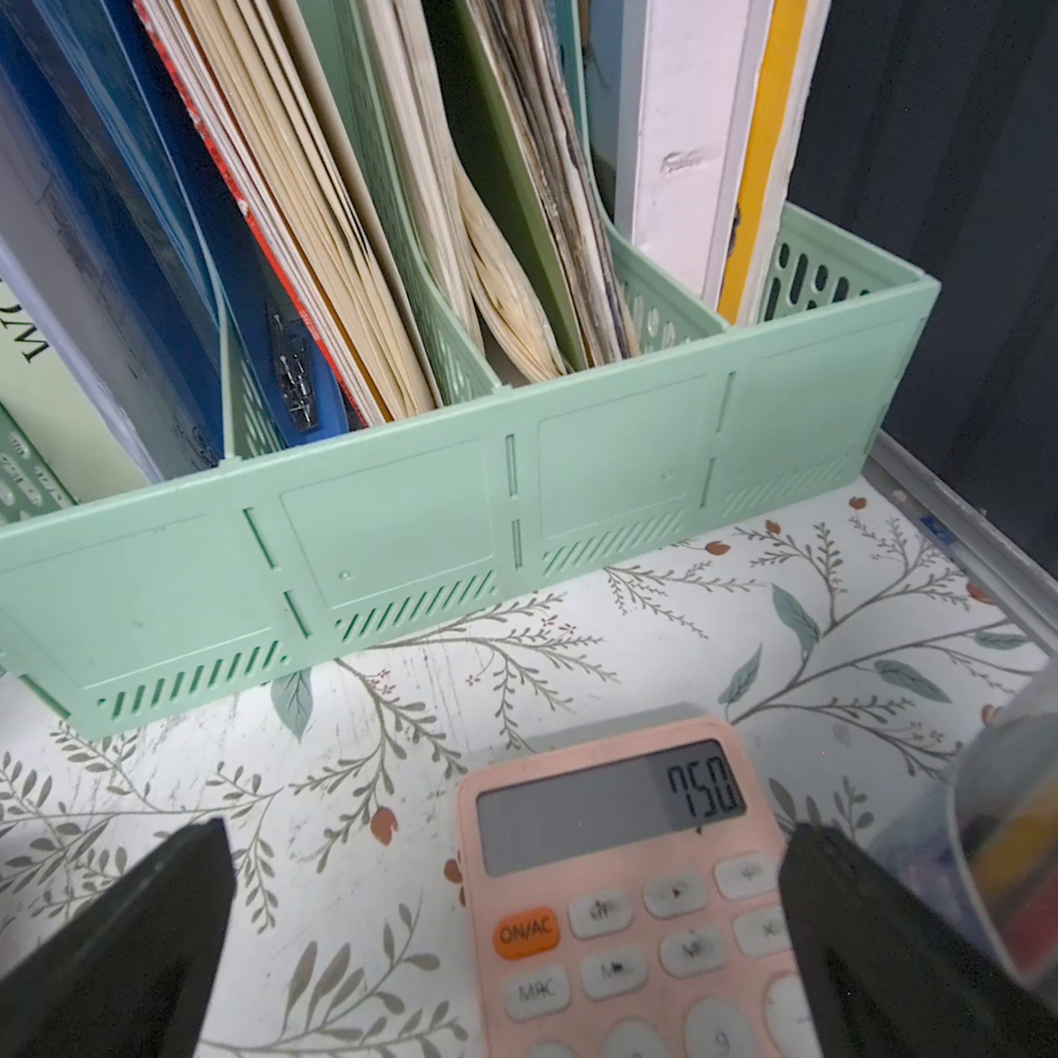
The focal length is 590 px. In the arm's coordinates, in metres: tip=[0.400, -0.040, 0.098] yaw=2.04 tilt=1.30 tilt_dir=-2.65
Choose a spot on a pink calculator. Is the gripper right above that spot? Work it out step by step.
Pink calculator: at (616, 879)
Spot straight below the gripper: (534, 994)
Error right in the picture ≈ 0.023 m
Error up in the picture ≈ 0.024 m
Picture right, in the arm's axes = (cos(yaw), sin(yaw)) = (cos(2.04), sin(2.04)) = (-0.452, 0.892)
Picture up, in the arm's axes = (-sin(yaw), cos(yaw)) = (-0.892, -0.452)
Move = error right · picture right + error up · picture up = 0.023 · (-0.452, 0.892) + 0.024 · (-0.892, -0.452) = (-0.032, 0.010) m
Goal = tip + move = (0.400, -0.040) + (-0.032, 0.010) = (0.368, -0.030) m
Distance to move = √((-0.032)² + 0.010²) = 0.034 m
Lined up (within 0.02 m)? 0.034 ≥ 0.02, so no
